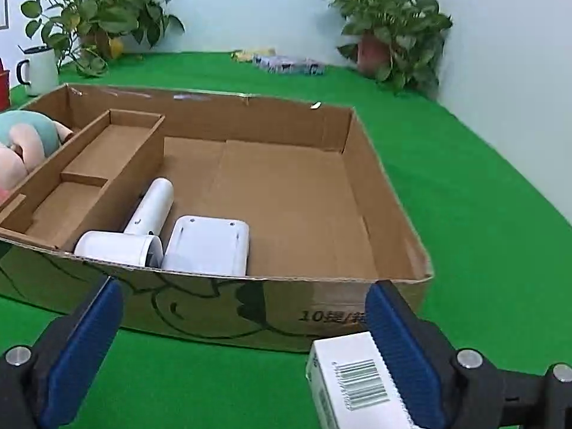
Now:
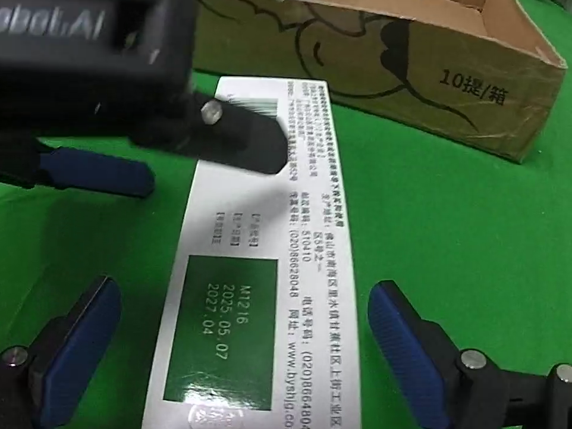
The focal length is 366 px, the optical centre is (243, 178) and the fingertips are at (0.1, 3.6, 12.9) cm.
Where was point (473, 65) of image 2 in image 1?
[331, 301]
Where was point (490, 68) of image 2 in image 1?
[350, 299]
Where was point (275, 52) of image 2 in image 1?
[134, 309]
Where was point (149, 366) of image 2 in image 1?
out of view
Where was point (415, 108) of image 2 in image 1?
[278, 340]
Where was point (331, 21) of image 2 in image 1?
[184, 287]
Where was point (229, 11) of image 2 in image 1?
[81, 274]
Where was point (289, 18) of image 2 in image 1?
[142, 284]
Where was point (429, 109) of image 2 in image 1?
[291, 339]
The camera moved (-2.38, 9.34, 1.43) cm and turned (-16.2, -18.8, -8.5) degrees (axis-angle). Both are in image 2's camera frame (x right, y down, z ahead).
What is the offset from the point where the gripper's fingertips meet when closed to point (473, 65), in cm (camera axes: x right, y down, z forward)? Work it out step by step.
In image 1: (331, 301)
Lens distortion: too large to triangulate
Depth ≈ 17.1 cm
Right of the camera ≈ 13.0 cm
Down from the camera ≈ -6.4 cm
From the fingertips = (right, down, depth) - fingertips = (13.0, -6.4, 17.1) - (0.1, 3.6, 12.9) = (12.9, -10.0, 4.2) cm
Between the fingers? no
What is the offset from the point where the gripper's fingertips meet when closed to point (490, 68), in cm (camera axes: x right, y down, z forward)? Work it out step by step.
In image 1: (350, 299)
Lens distortion: too large to triangulate
Depth ≈ 16.5 cm
Right of the camera ≈ 13.9 cm
Down from the camera ≈ -6.2 cm
From the fingertips = (right, down, depth) - fingertips = (13.9, -6.2, 16.5) - (0.1, 3.6, 12.9) = (13.8, -9.8, 3.6) cm
Between the fingers? no
